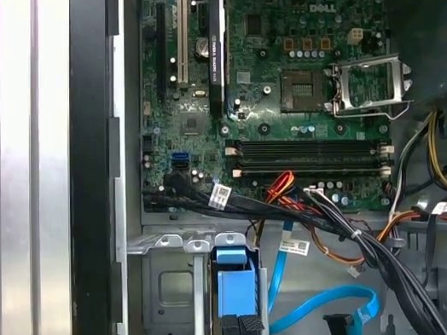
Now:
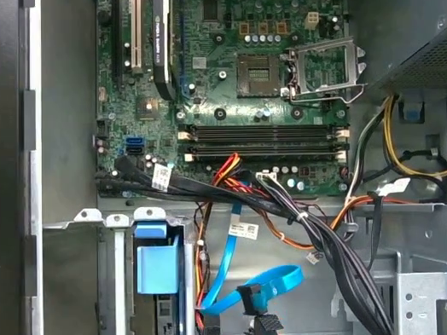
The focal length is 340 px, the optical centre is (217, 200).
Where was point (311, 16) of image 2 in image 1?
[355, 32]
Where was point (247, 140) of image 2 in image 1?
[292, 155]
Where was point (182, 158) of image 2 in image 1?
[227, 173]
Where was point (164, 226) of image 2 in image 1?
[243, 251]
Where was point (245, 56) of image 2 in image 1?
[289, 71]
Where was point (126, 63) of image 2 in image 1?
[172, 78]
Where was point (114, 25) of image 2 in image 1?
[160, 39]
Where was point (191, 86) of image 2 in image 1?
[237, 101]
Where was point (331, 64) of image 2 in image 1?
[373, 79]
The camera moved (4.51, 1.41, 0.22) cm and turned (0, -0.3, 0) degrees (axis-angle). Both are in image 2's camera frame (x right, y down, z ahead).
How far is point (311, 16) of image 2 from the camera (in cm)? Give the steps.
In image 1: (355, 32)
Lens distortion: small
With the camera's turn undone = (355, 32) rotated by (0, 0.3, 0) degrees = (357, 32)
Disparity in x = 357 - 311 = 46 px
Pixels from centre = 357 - 217 = 140 px
Depth = (focal length · move right - pixels from centre · move ahead) / disparity = (340 · 4.51 - 140 · 0.22) / 46 = (1533.4 - 30.8) / 46 = 1502.6 / 46 = 32.7 cm
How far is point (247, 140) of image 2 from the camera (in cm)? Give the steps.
In image 1: (292, 155)
Lens distortion: small
With the camera's turn undone = (292, 155) rotated by (0, 0.3, 0) degrees = (294, 155)
Disparity in x = 294 - 247 = 47 px
Pixels from centre = 294 - 217 = 77 px
Depth = (focal length · move right - pixels from centre · move ahead) / disparity = (340 · 4.51 - 77 · 0.22) / 47 = (1533.4 - 16.94) / 47 = 1516.46 / 47 = 32.3 cm
